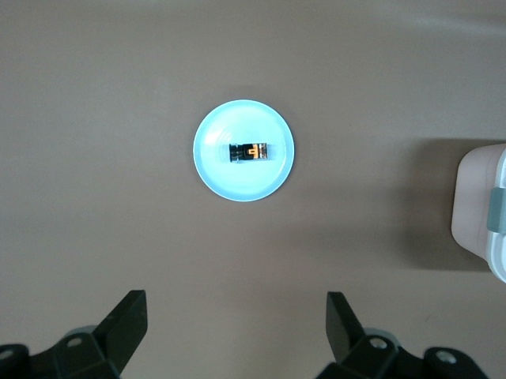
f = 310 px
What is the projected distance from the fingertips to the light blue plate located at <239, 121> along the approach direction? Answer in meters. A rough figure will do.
About 0.42m
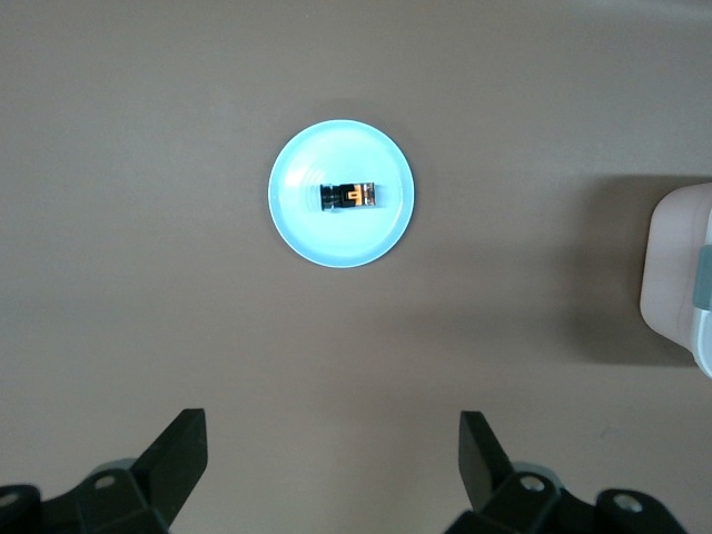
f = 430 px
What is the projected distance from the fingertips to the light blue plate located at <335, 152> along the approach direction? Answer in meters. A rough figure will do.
About 0.40m
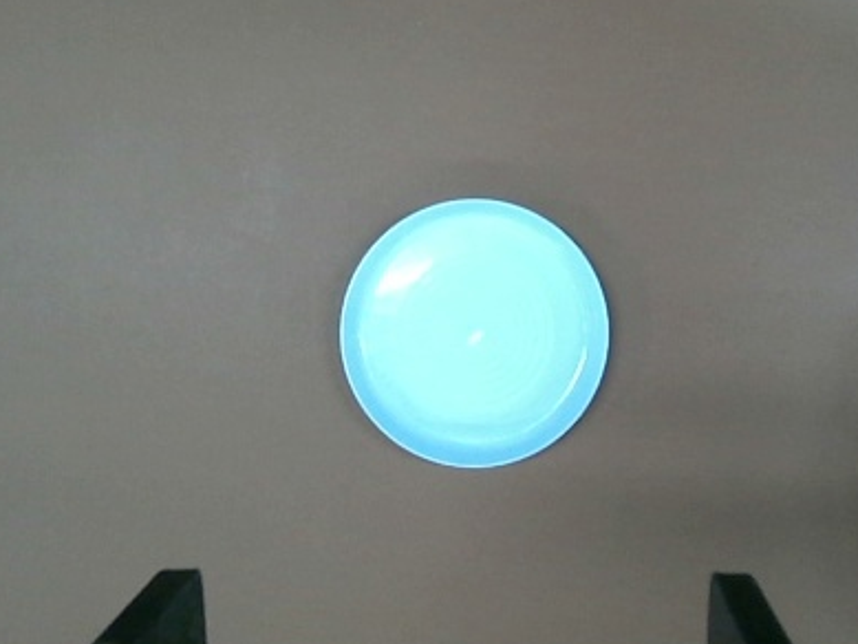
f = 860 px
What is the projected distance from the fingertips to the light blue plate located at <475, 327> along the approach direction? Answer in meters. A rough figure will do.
About 0.44m
